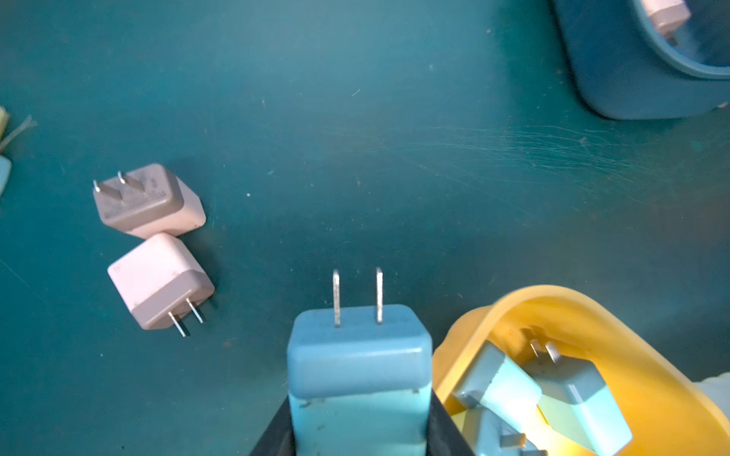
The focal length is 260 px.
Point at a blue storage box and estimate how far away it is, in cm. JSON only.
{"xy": [640, 78], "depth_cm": 19.2}
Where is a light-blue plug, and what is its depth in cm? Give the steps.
Location: (358, 360)
Edges: (287, 362), (430, 362)
Size in pixels = 430 - 287 = 143 px
True size ~ 3.9 cm
Distance = focal length * true size / size in pixels = 260 * 3.9 / 143 = 7.1 cm
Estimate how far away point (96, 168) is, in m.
0.19
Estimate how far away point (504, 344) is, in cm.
18.4
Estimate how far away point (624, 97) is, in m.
0.21
